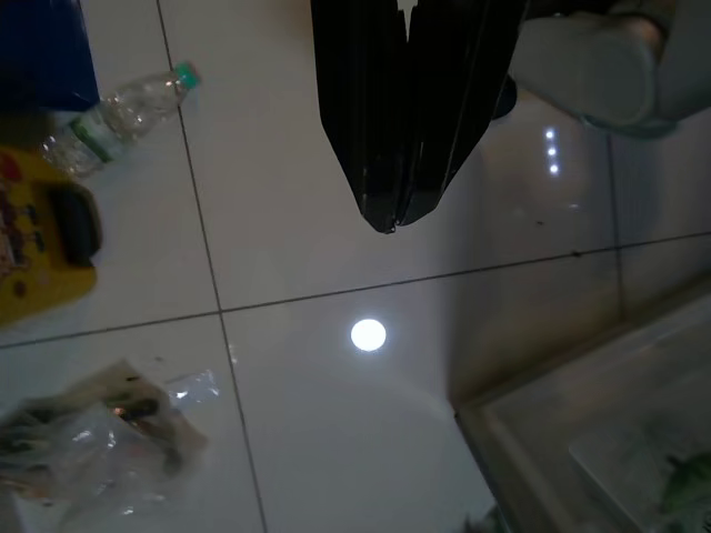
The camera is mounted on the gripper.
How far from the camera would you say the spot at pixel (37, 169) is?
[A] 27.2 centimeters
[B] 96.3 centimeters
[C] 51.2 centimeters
[C] 51.2 centimeters
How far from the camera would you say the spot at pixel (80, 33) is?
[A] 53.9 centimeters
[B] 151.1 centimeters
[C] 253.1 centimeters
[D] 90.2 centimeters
[A] 53.9 centimeters
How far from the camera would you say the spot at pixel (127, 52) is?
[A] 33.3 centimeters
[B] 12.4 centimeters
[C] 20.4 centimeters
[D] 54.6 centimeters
[D] 54.6 centimeters
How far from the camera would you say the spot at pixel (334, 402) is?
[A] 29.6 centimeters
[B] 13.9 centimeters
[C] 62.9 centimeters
[C] 62.9 centimeters
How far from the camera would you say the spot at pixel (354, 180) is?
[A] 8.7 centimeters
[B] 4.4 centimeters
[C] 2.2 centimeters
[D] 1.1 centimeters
[A] 8.7 centimeters
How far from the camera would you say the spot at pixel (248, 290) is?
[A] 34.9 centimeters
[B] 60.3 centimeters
[B] 60.3 centimeters
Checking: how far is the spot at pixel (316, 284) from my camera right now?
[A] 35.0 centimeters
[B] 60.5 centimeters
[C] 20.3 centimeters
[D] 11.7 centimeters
[B] 60.5 centimeters
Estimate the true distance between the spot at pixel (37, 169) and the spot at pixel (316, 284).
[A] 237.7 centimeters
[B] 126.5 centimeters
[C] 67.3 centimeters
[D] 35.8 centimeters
[D] 35.8 centimeters
